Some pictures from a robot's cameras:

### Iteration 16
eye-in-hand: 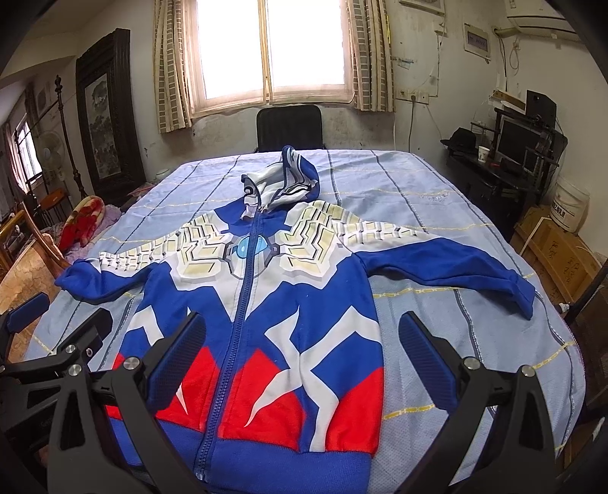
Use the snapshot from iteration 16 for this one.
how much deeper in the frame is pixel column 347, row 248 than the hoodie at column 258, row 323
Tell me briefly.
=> Pixel column 347, row 248 sits 0.097 metres further back.
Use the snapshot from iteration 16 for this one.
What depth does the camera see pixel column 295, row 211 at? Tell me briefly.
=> Roughly 0.420 metres from the viewpoint.

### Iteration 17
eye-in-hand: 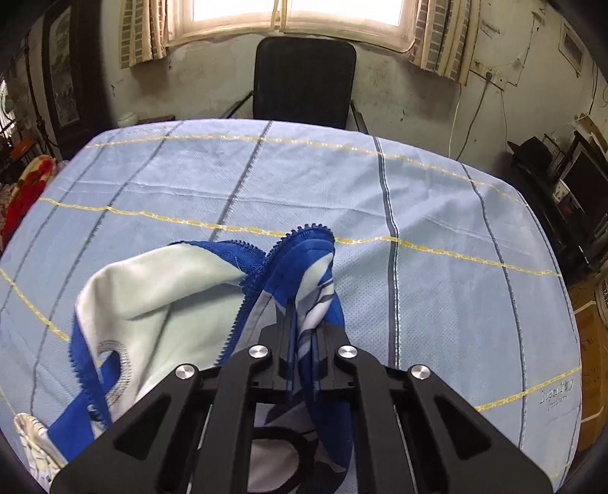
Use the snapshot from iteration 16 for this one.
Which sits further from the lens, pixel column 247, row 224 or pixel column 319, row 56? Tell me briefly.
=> Pixel column 319, row 56 is farther.
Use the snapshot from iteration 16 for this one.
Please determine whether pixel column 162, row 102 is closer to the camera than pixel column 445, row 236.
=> No.
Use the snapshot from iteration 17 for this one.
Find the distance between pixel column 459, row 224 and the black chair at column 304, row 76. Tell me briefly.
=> Around 0.897 metres.
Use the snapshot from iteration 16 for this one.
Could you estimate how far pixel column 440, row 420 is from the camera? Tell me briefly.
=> The camera is 0.148 metres from pixel column 440, row 420.
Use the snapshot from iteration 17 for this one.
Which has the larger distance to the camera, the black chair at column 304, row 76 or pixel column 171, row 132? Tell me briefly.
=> The black chair at column 304, row 76 is farther.
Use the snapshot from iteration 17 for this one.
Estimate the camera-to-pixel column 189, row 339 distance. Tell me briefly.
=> It's about 0.140 metres away.
